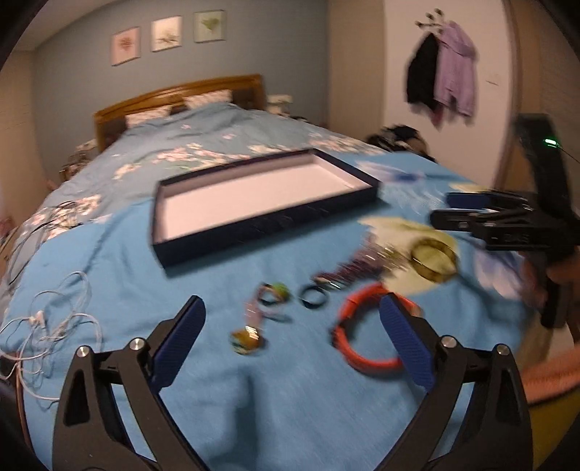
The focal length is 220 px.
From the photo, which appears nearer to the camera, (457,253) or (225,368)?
(225,368)

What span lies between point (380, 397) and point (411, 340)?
0.062m

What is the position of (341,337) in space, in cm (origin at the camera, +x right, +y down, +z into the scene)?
(3.2, 6.7, 13.1)

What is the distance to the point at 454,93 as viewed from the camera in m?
0.960

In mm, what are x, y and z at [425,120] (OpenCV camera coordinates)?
(1069, -909, 1383)

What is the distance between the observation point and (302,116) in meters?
2.408

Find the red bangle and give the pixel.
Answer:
(366, 333)

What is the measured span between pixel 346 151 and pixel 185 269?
0.787 m

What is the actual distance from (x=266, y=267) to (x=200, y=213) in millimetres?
135

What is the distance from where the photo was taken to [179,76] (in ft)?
5.199

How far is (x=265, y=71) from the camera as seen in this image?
6.299 feet

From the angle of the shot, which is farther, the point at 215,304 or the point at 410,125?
the point at 410,125

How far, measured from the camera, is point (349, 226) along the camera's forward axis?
0.803 ft

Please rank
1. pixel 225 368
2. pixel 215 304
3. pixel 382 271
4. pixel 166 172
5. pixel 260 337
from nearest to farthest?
pixel 225 368 < pixel 260 337 < pixel 215 304 < pixel 382 271 < pixel 166 172

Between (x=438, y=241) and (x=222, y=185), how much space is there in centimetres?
31.6

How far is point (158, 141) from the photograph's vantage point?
94.9cm

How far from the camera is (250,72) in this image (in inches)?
73.62

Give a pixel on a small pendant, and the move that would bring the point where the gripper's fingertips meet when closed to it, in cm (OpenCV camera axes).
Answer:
[248,339], offset (-2.8, 3.4, 0.3)

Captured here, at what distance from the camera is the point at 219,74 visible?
5.750 feet
